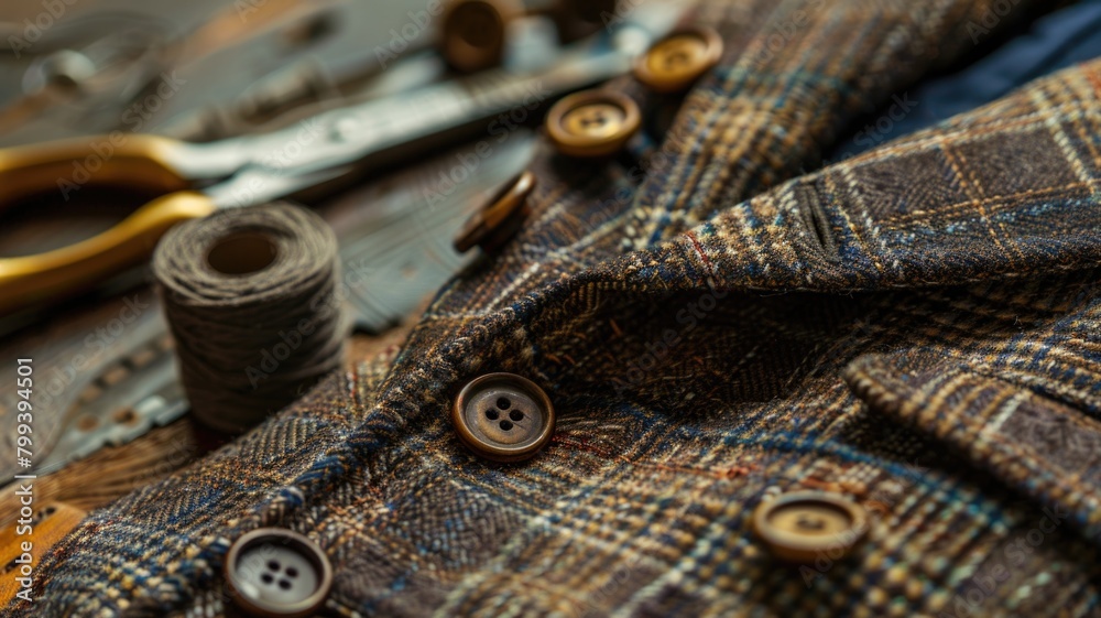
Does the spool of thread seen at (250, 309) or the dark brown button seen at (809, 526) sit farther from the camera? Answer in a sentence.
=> Checking the spool of thread seen at (250, 309) against the dark brown button seen at (809, 526), the farther from the camera turns out to be the spool of thread.
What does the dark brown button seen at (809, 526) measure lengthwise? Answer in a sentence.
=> The longest side of the dark brown button seen at (809, 526) is approximately 1.9 centimetres.
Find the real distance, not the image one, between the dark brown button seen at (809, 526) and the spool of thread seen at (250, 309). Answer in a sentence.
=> The dark brown button seen at (809, 526) and the spool of thread seen at (250, 309) sit about 13.5 centimetres from each other.
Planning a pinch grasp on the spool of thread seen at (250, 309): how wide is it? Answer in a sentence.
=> Measured across, the spool of thread seen at (250, 309) comes to 4.1 centimetres.
